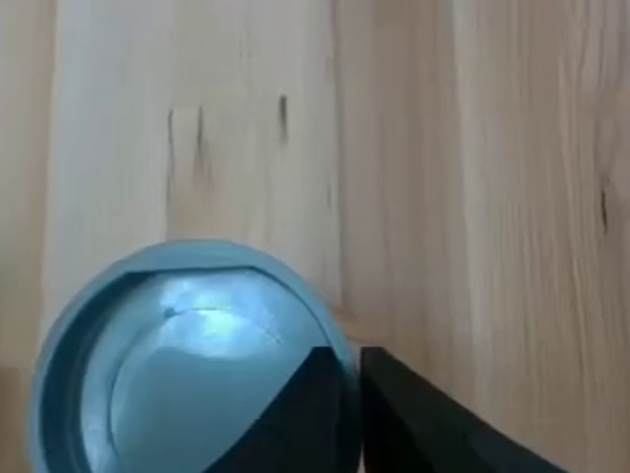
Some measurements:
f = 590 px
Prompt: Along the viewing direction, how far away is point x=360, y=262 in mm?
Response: 158

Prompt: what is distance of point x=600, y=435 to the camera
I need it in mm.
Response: 137

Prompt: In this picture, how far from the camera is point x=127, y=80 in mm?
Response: 187

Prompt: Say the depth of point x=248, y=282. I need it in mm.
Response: 111

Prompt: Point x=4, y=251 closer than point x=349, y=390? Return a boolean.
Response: False

